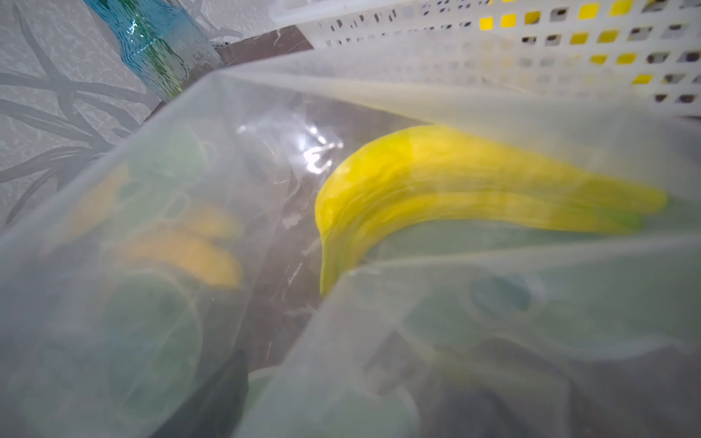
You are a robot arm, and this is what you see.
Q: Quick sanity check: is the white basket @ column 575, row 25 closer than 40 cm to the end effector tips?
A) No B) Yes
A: B
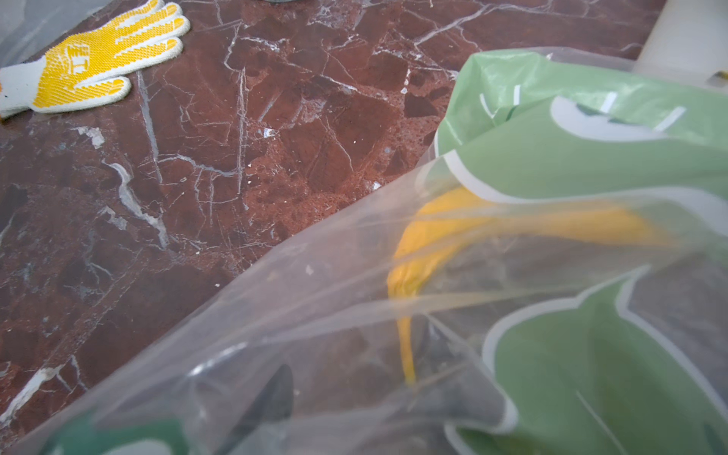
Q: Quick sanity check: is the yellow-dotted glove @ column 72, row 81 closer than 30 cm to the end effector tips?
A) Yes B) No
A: B
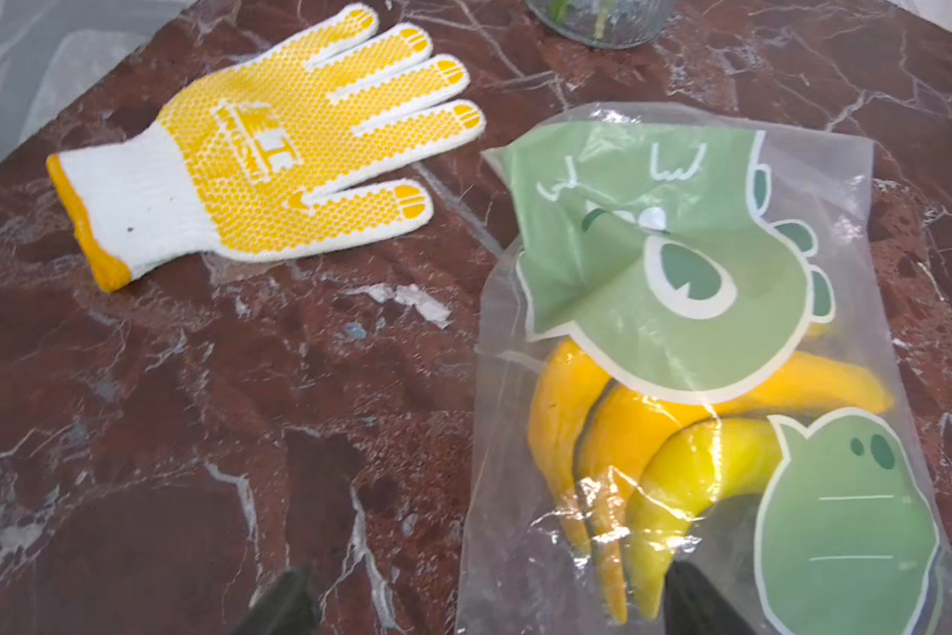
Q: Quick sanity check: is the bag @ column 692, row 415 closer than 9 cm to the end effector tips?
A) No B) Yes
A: A
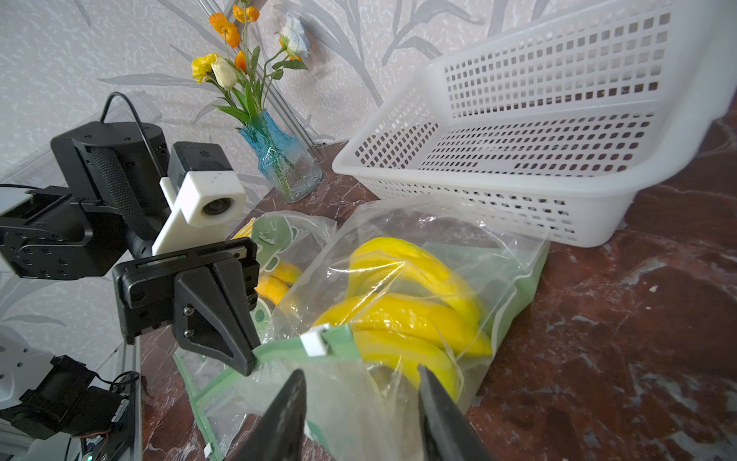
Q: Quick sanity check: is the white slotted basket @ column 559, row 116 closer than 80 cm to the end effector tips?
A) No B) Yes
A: B
